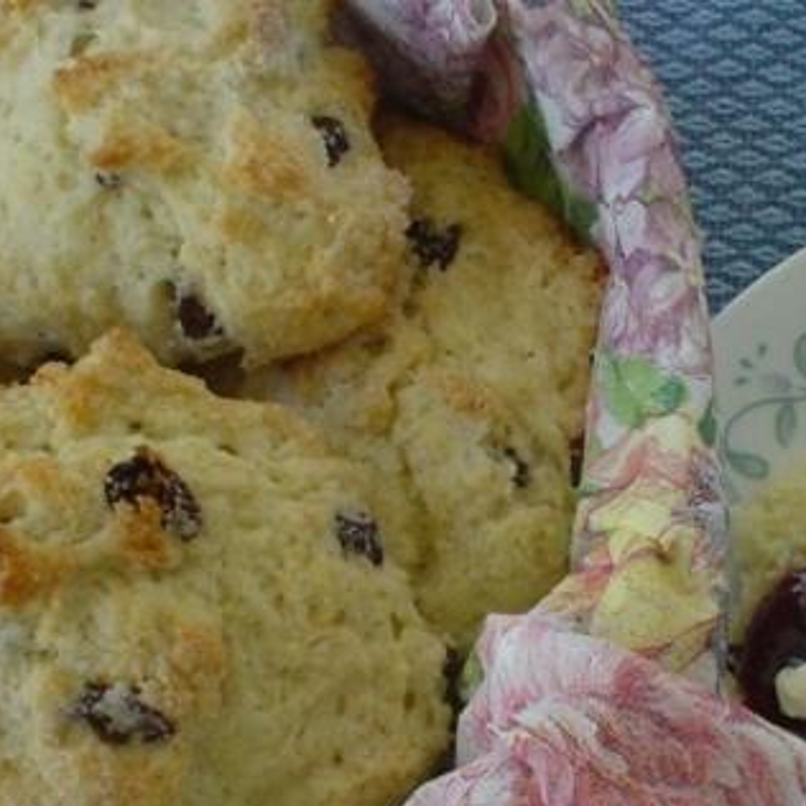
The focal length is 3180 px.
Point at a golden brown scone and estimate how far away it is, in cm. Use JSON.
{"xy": [465, 386], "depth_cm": 37.0}
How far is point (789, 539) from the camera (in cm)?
44.9
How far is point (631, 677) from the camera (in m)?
0.331
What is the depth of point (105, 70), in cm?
36.8
